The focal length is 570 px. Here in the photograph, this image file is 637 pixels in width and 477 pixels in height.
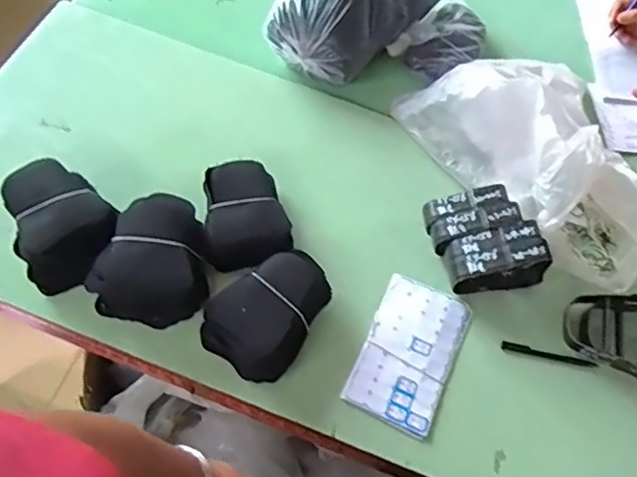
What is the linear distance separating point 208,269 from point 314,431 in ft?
0.871

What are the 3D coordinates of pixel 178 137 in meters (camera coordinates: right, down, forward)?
(-0.226, -0.162, 0.918)

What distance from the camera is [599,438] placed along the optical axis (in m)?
0.768

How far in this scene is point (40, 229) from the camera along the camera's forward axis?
73.6 cm

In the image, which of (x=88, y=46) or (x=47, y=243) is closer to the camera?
(x=47, y=243)

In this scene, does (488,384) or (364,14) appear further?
(364,14)

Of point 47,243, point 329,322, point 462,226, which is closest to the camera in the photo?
point 47,243

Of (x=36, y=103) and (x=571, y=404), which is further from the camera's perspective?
(x=36, y=103)

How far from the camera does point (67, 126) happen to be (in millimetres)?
897

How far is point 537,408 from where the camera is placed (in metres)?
0.779

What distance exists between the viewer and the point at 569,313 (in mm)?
824

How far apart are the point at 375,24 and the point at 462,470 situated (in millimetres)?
694

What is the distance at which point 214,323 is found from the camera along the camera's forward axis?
0.748 meters

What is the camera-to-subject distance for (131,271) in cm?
71.4

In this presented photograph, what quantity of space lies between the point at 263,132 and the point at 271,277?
29.8cm

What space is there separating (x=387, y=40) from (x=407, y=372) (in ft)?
1.839

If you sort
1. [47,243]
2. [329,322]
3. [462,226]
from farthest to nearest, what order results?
1. [329,322]
2. [462,226]
3. [47,243]

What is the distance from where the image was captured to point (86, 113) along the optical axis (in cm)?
90.8

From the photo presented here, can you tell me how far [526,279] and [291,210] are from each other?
15.09 inches

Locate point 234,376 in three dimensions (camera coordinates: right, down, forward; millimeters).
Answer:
(-122, 201, 832)

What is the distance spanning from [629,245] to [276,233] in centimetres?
54.2

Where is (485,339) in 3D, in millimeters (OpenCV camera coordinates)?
(240, 145, 811)

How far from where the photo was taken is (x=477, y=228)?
2.634ft
